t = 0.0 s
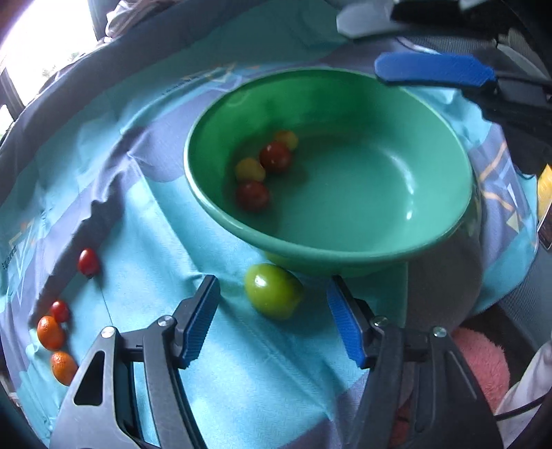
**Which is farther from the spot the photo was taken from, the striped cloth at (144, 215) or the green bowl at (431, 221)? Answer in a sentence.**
For the striped cloth at (144, 215) versus the green bowl at (431, 221), the deeper object is the striped cloth.

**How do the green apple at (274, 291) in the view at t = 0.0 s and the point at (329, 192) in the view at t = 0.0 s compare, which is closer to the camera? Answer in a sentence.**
From the camera's viewpoint, the closer of the green apple at (274, 291) in the view at t = 0.0 s and the point at (329, 192) in the view at t = 0.0 s is the green apple at (274, 291) in the view at t = 0.0 s.

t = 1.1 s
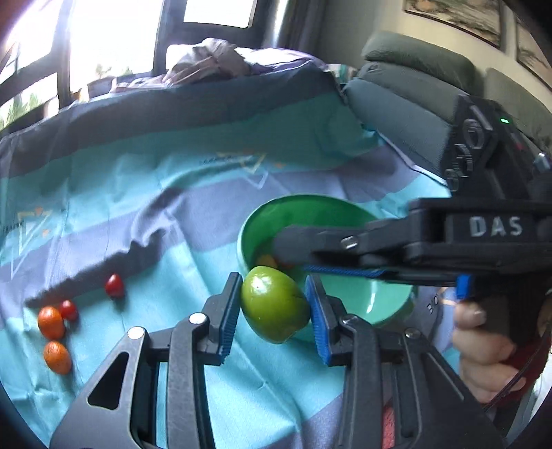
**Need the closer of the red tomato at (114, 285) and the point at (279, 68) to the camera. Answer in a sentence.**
Measured from the camera, the closer of the red tomato at (114, 285) and the point at (279, 68) is the red tomato at (114, 285).

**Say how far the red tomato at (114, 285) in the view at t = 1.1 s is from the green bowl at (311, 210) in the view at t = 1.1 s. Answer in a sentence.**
The red tomato at (114, 285) in the view at t = 1.1 s and the green bowl at (311, 210) in the view at t = 1.1 s sit about 11.2 in from each other.

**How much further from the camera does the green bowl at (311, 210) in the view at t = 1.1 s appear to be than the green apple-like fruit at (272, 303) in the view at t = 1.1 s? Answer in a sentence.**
The green bowl at (311, 210) in the view at t = 1.1 s sits deeper in the scene than the green apple-like fruit at (272, 303) in the view at t = 1.1 s, by 8.0 in.

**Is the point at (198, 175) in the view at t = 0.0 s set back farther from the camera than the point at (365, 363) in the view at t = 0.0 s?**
yes

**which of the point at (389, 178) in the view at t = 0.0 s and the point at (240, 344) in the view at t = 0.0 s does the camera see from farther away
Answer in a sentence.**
Comparing the point at (389, 178) in the view at t = 0.0 s with the point at (240, 344) in the view at t = 0.0 s, the object at greater depth is the point at (389, 178) in the view at t = 0.0 s.

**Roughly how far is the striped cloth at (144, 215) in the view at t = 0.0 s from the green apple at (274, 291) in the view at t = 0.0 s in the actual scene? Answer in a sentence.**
The Euclidean distance from the striped cloth at (144, 215) in the view at t = 0.0 s to the green apple at (274, 291) in the view at t = 0.0 s measures 5.0 in.

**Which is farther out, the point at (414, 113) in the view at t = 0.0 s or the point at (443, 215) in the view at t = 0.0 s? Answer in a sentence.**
Looking at the point at (414, 113) in the view at t = 0.0 s and the point at (443, 215) in the view at t = 0.0 s, the one further back is the point at (414, 113) in the view at t = 0.0 s.

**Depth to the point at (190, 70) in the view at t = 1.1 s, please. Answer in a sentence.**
From the lens, the point at (190, 70) in the view at t = 1.1 s is about 17.4 in away.

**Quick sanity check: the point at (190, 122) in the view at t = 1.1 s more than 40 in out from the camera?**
no

